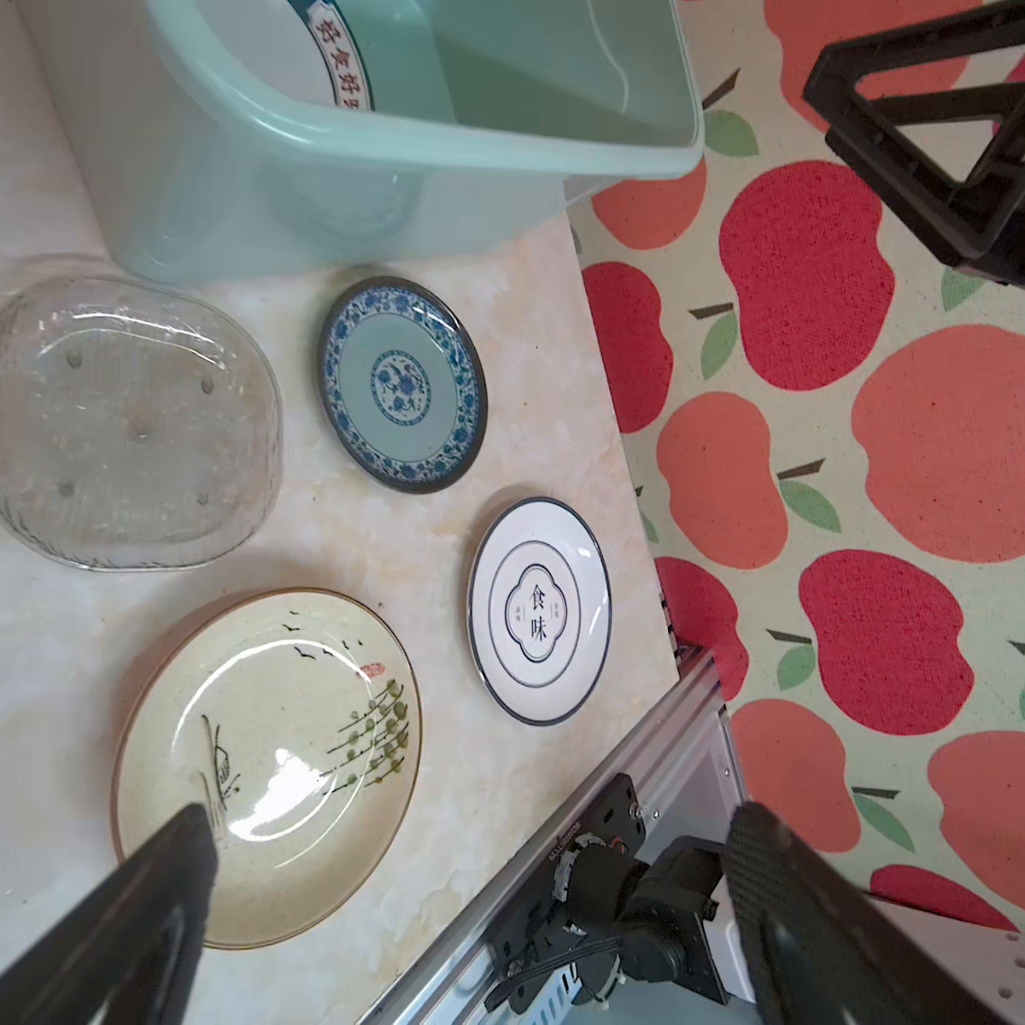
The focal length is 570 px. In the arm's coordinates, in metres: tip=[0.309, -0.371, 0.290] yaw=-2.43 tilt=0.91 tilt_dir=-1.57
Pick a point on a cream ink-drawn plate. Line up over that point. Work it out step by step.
Cream ink-drawn plate: at (278, 720)
Going straight down, the gripper lands at: (139, 687)
Error right in the picture ≈ 0.082 m
Error up in the picture ≈ -0.027 m
Picture right, in the arm's axes = (cos(yaw), sin(yaw)) = (cos(-2.43), sin(-2.43)) = (-0.757, -0.653)
Picture up, in the arm's axes = (-sin(yaw), cos(yaw)) = (0.653, -0.757)
Move = error right × picture right + error up × picture up = 0.082 × (-0.757, -0.653) + (-0.027) × (0.653, -0.757) = (-0.080, -0.033) m
Target = tip + move = (0.309, -0.371) + (-0.080, -0.033) = (0.229, -0.404) m
Length of the move = √((-0.080)² + (-0.033)²) = 0.087 m
Lined up before moving (within 0.02 m)? 0.087 ≥ 0.02, so no
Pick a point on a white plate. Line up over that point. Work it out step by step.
White plate: at (540, 585)
Going straight down, the gripper lands at: (139, 687)
Error right in the picture ≈ 0.316 m
Error up in the picture ≈ 0.055 m
Picture right, in the arm's axes = (cos(yaw), sin(yaw)) = (cos(-2.43), sin(-2.43)) = (-0.757, -0.653)
Picture up, in the arm's axes = (-sin(yaw), cos(yaw)) = (0.653, -0.757)
Move = error right × picture right + error up × picture up = 0.316 × (-0.757, -0.653) + 0.055 × (0.653, -0.757) = (-0.203, -0.248) m
Target = tip + move = (0.309, -0.371) + (-0.203, -0.248) = (0.106, -0.619) m
Length of the move = √((-0.203)² + (-0.248)²) = 0.320 m
Lined up before moving (within 0.02 m)? 0.320 ≥ 0.02, so no
